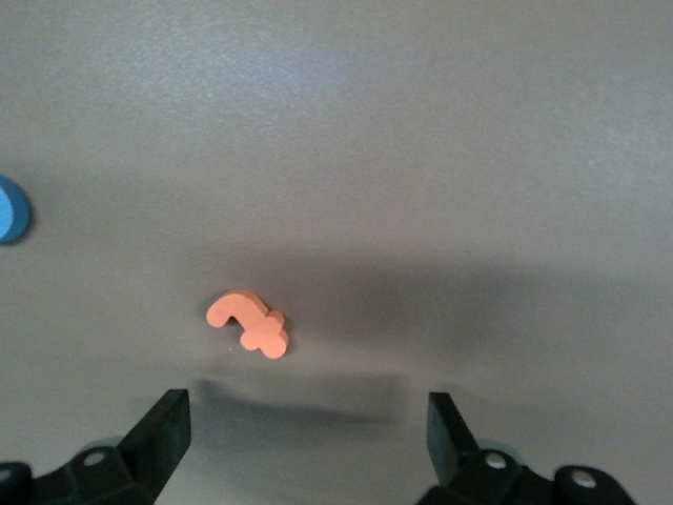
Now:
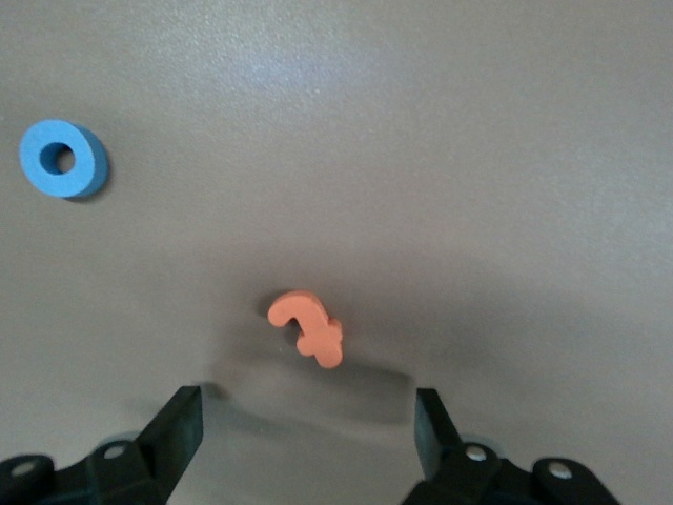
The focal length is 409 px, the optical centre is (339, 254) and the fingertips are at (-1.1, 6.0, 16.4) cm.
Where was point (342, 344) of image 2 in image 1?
[283, 333]
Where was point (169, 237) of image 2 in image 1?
[102, 262]
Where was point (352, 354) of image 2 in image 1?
[297, 341]
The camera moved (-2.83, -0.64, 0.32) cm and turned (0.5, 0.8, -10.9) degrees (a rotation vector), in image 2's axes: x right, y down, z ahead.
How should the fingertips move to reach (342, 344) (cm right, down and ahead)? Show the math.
Match in image 1: (283, 333)
Lens distortion: small
With the camera's turn undone = (283, 333) rotated by (-0.5, -0.8, 10.9) degrees = (263, 324)
Disparity in x = 263 - 342 = -79 px
Pixels from centre = 263 - 339 = -76 px
Depth = (focal length × move right - pixels from centre × move ahead) / disparity = (409 × (-2.83) - (-76) × 0.32) / (-79) = (-1157.47 - (-24.32)) / (-79) = -1133.15 / (-79) = 14.3 cm
Right of the camera = (x - centre x) × depth / focal length = (342 - 339) × 14.3 / 409 = 0.1 cm
Down from the camera = (y - centre y) × depth / focal length = (344 - 254) × 14.3 / 409 = 3.1 cm
Offset = (right, down, depth) - fingertips = (0.1, 3.1, 14.3) - (-1.1, 6.0, 16.4) = (1.2, -2.9, -2.1) cm
Between the fingers? no
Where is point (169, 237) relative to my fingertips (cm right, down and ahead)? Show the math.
Match in image 1: (102, 262)
Lens distortion: small
With the camera's turn undone = (102, 262) rotated by (-0.5, -0.8, 10.9) degrees = (97, 220)
Disparity in x = 97 - 169 = -72 px
Pixels from centre = 97 - 339 = -242 px
Depth = (focal length × move right - pixels from centre × move ahead) / disparity = (409 × (-2.83) - (-242) × 0.32) / (-72) = (-1157.47 - (-77.44)) / (-72) = -1080.03 / (-72) = 15.0 cm
Right of the camera = (x - centre x) × depth / focal length = (169 - 339) × 15.0 / 409 = -6.2 cm
Down from the camera = (y - centre y) × depth / focal length = (237 - 254) × 15.0 / 409 = -0.6 cm
Offset = (right, down, depth) - fingertips = (-6.2, -0.6, 15.0) - (-1.1, 6.0, 16.4) = (-5.1, -6.6, -1.4) cm
Between the fingers? no
